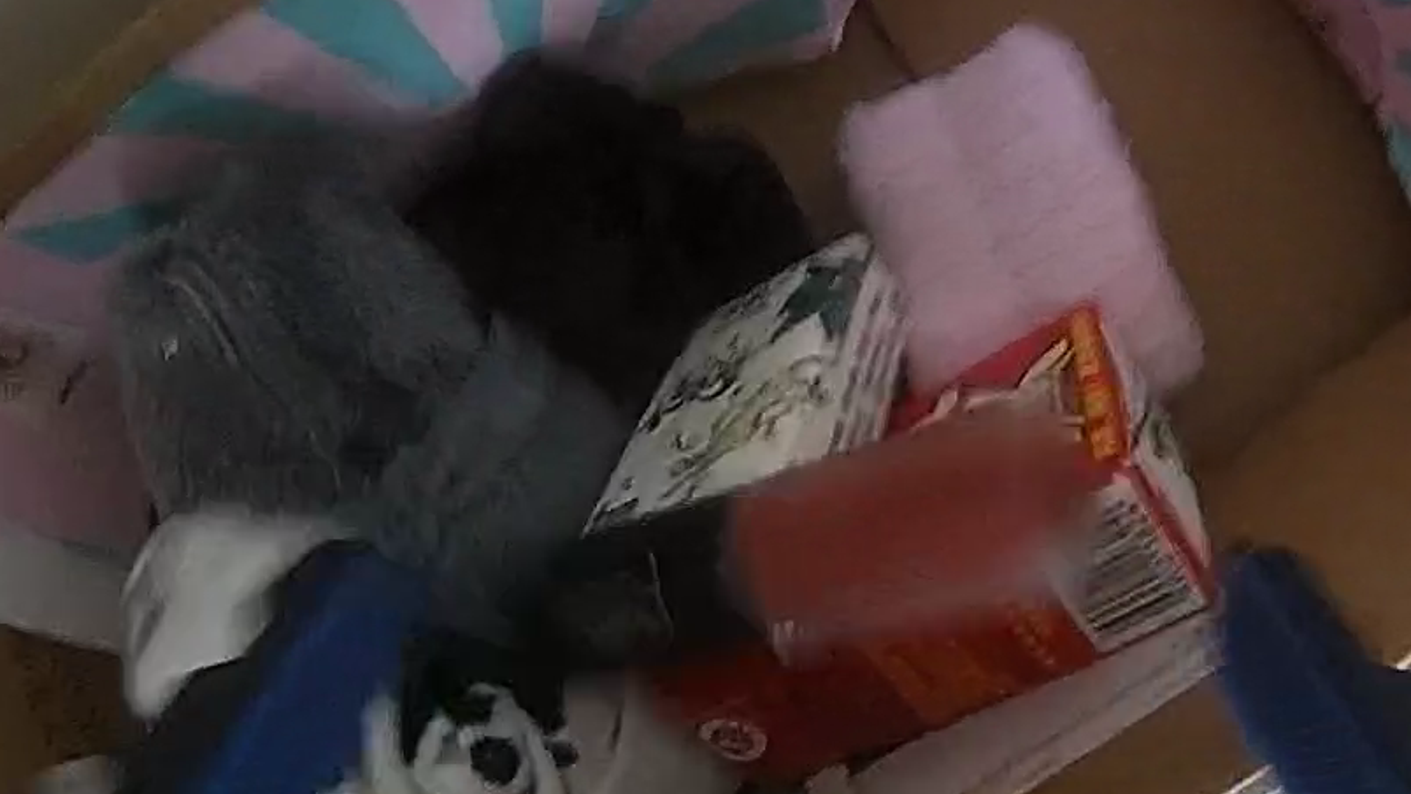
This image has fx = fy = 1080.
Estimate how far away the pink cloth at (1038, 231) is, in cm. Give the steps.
Actual span ≈ 5.0 cm
Edge pixels: (898, 284), (1149, 191)
Span in the image = √((1149 − 898)² + (284 − 191)²) = 268 px
Depth = focal length × actual span ÷ span in the image = 1080 × 5.0 ÷ 268 = 20.1 cm
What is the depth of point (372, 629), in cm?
9.9
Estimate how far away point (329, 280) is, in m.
0.178
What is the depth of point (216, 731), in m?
0.073
